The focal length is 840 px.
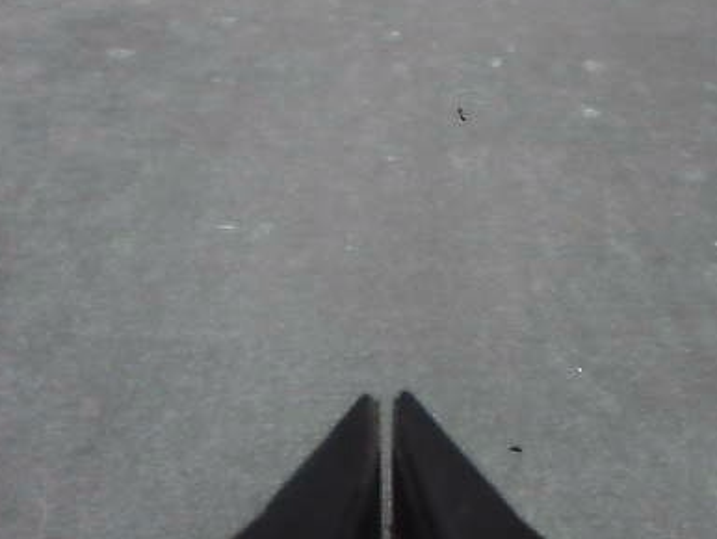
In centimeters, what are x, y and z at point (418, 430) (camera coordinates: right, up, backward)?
(0.8, -2.0, -10.9)

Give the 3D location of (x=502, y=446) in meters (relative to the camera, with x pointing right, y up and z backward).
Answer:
(0.047, -0.058, -0.277)

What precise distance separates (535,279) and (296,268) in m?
0.100

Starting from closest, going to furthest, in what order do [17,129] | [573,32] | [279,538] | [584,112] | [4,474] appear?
1. [279,538]
2. [4,474]
3. [17,129]
4. [584,112]
5. [573,32]

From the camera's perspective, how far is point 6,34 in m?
0.547

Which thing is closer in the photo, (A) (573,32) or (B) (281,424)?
(B) (281,424)

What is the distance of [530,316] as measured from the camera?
1.086 feet

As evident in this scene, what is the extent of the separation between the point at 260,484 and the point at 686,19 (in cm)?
51.6

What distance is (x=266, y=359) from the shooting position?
30.7cm

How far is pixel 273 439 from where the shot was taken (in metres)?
0.276

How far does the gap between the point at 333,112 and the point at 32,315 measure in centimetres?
21.2

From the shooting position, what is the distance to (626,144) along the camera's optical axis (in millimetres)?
453

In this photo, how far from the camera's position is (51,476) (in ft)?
0.865

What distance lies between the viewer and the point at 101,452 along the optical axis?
27.1cm

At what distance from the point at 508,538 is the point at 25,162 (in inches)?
15.10

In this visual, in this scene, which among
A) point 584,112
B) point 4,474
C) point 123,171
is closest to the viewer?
point 4,474

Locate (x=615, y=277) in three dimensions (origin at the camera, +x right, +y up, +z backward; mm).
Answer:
(109, -4, -354)

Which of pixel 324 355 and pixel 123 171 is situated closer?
pixel 324 355

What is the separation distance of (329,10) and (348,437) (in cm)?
54.3

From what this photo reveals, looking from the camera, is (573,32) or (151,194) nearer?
(151,194)

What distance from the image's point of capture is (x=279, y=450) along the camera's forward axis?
10.74 inches

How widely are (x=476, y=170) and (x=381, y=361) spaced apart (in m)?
0.153

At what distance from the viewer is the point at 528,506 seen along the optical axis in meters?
0.259
